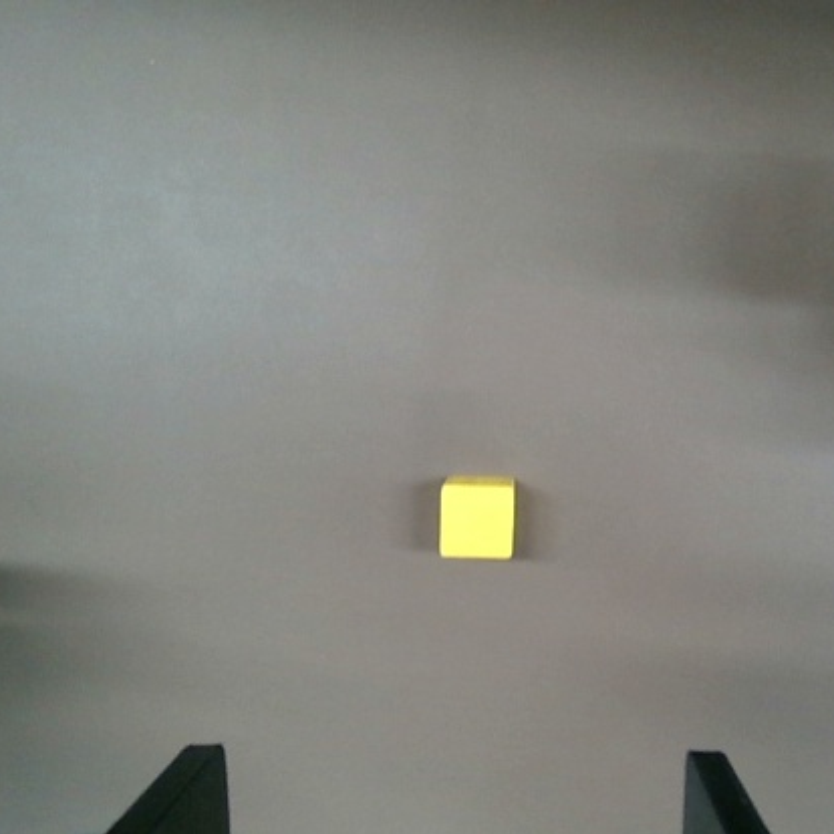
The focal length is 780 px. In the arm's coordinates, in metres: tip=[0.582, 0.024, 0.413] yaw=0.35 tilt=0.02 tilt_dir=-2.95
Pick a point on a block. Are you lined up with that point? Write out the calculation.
Block: pixel (478, 520)
Going straight down, the gripper lands at: (503, 513)
Error right in the picture ≈ -0.017 m
Error up in the picture ≈ -0.005 m
Picture right, in the arm's axes = (cos(yaw), sin(yaw)) = (cos(0.35), sin(0.35)) = (0.939, 0.343)
Picture up, in the arm's axes = (-sin(yaw), cos(yaw)) = (-0.343, 0.939)
Move = error right × picture right + error up × picture up = -0.017 × (0.939, 0.343) + (-0.005) × (-0.343, 0.939) = (-0.014, -0.011) m
Goal = tip + move = (0.582, 0.024) + (-0.014, -0.011) = (0.568, 0.013) m
Distance to move = √((-0.014)² + (-0.011)²) = 0.018 m
Lined up (within 0.02 m)? 0.018 < 0.02, so yes
